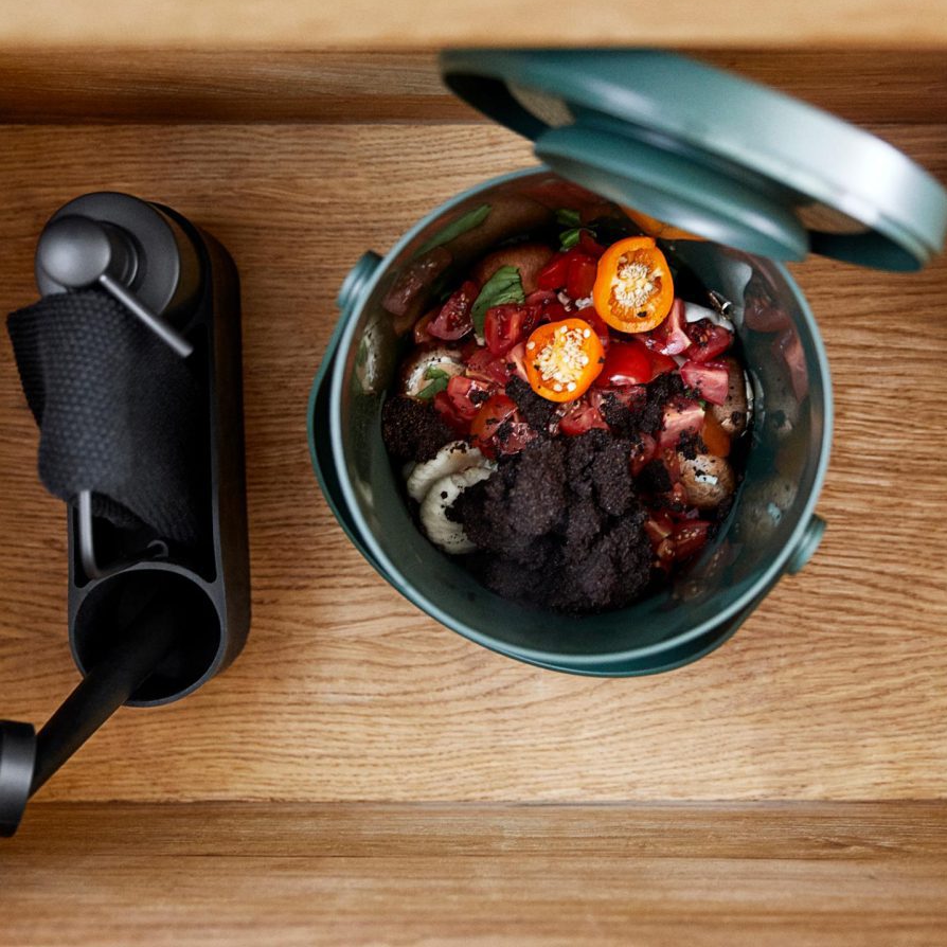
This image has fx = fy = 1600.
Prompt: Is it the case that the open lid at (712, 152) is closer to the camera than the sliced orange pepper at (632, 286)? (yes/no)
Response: yes

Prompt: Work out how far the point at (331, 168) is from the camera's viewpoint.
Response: roughly 77.2 cm

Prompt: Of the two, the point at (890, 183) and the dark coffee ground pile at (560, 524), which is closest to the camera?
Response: the point at (890, 183)

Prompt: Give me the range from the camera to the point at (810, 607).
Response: roughly 77.9 cm

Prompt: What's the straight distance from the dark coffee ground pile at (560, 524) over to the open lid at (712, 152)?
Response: roughly 20.4 cm

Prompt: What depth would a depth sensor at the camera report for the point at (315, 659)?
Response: roughly 77.7 cm

